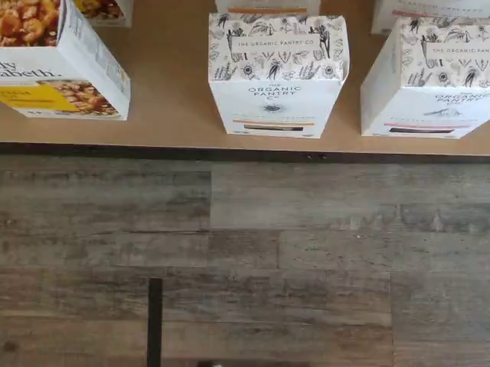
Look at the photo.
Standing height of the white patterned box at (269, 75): 19 cm.
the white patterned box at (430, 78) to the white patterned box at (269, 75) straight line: 14 cm.
